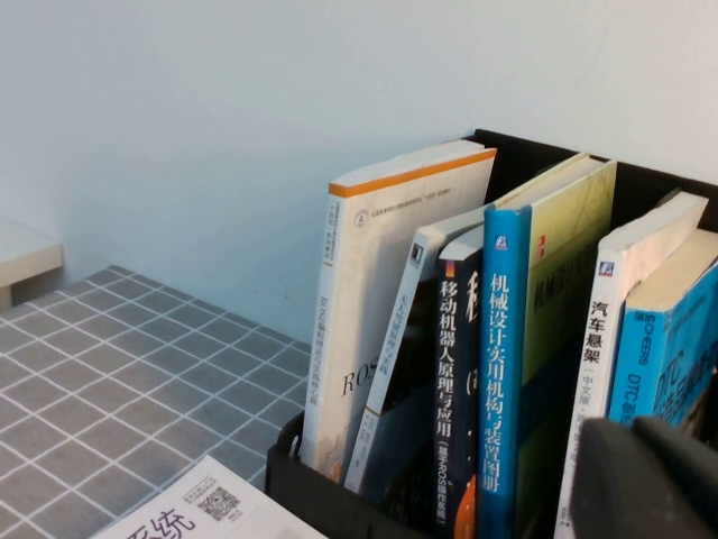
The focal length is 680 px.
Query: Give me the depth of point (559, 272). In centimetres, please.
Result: 43.8
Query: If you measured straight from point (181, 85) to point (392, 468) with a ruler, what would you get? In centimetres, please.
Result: 45.6
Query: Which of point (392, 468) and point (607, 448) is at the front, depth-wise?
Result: point (607, 448)
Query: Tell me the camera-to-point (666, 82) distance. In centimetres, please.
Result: 50.7
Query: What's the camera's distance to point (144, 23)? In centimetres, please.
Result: 71.4
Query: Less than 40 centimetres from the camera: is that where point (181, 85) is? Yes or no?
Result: no
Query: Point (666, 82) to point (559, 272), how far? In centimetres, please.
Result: 18.6
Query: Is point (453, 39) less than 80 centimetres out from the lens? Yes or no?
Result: yes
